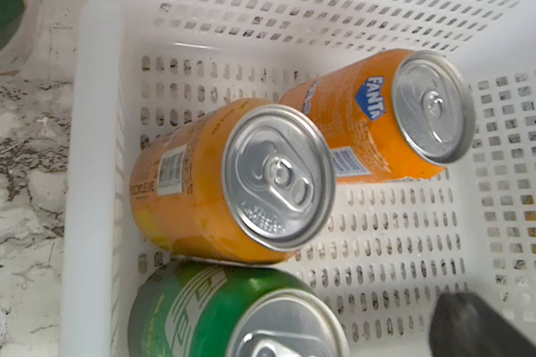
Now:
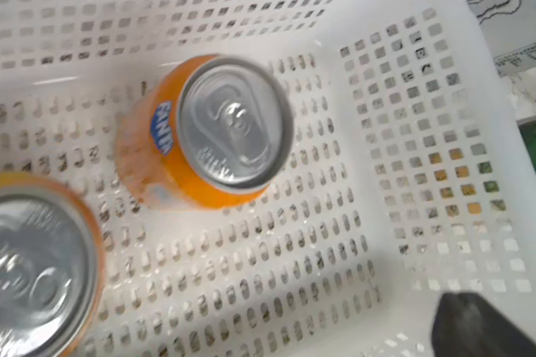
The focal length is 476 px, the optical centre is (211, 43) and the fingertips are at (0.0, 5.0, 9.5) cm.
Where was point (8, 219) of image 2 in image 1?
[276, 131]
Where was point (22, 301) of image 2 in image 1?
[285, 195]
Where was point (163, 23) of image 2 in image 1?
[334, 23]
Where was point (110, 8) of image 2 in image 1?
out of view
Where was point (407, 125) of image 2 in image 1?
[523, 165]
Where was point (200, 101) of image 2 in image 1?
[408, 82]
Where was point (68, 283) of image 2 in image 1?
[313, 195]
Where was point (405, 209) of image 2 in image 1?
[507, 242]
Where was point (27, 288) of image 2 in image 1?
[289, 186]
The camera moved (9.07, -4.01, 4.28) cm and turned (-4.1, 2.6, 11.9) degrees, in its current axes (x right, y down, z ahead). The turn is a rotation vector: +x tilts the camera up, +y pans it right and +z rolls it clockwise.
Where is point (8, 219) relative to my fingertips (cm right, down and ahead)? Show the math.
Same point in image 1: (276, 131)
Lens distortion: small
Without the rotation = (276, 131) rotated by (4.1, -2.6, -11.9) degrees = (267, 83)
Disparity in x = 267 - 8 = 259 px
Pixels from centre = 267 - 211 = 56 px
Depth = (focal length · move right - pixels from centre · move ahead) / disparity = (476 · 9.07 - 56 · 4.28) / 259 = (4317.32 - 239.68) / 259 = 4077.64 / 259 = 15.7 cm
Right of the camera ≈ -6.8 cm
Down from the camera ≈ 5.5 cm
Offset = (right, down, depth) - fingertips = (-6.8, 5.5, 15.7) - (0.0, 5.0, 9.5) = (-6.8, 0.5, 6.2) cm
Between the fingers? no
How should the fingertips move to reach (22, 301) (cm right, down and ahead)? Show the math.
Same point in image 1: (285, 195)
Lens distortion: small
Without the rotation = (285, 195) rotated by (4.1, -2.6, -11.9) degrees = (287, 142)
Disparity in x = 287 - 22 = 265 px
Pixels from centre = 287 - 211 = 76 px
Depth = (focal length · move right - pixels from centre · move ahead) / disparity = (476 · 9.07 - 76 · 4.28) / 265 = (4317.32 - 325.28) / 265 = 3992.04 / 265 = 15.1 cm
Right of the camera ≈ -6.0 cm
Down from the camera ≈ 7.7 cm
Offset = (right, down, depth) - fingertips = (-6.0, 7.7, 15.1) - (0.0, 5.0, 9.5) = (-6.0, 2.7, 5.6) cm
Between the fingers? no
